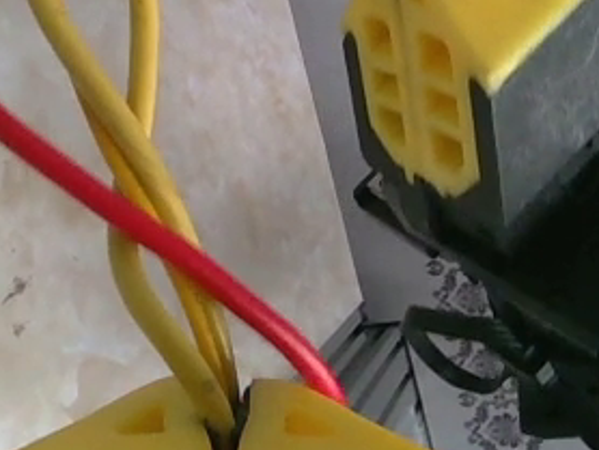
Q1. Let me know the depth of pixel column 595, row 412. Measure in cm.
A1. 25.7

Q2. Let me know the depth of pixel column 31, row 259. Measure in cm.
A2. 34.7

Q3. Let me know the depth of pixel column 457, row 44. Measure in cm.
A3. 16.6

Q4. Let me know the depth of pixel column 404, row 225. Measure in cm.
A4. 21.8

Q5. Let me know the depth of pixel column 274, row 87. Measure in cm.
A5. 61.4

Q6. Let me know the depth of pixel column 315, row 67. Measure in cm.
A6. 75.4

